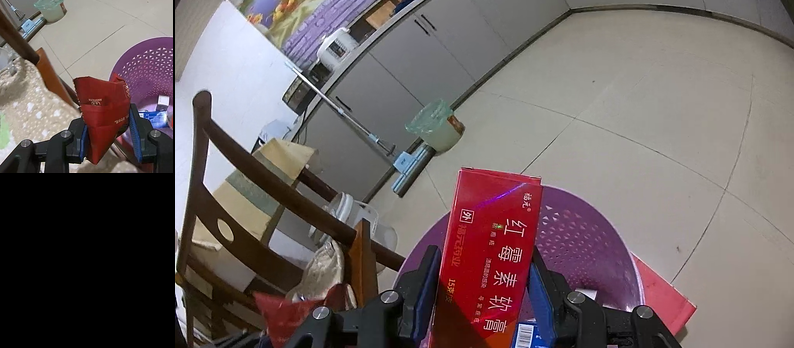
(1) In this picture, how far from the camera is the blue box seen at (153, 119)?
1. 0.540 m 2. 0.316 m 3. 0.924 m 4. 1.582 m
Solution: 2
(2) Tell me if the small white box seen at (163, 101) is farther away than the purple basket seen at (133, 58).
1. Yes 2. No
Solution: 1
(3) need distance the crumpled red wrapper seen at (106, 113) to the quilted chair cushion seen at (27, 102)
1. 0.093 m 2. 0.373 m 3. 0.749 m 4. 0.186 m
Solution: 4
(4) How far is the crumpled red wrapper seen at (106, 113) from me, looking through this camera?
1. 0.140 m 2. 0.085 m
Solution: 2
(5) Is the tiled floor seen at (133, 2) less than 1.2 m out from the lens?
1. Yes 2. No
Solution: 1
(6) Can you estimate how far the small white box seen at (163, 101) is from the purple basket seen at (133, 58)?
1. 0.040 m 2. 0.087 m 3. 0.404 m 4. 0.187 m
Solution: 4
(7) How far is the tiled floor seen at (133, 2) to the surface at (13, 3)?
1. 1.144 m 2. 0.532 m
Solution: 1
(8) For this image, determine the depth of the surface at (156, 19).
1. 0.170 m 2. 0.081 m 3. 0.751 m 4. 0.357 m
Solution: 3
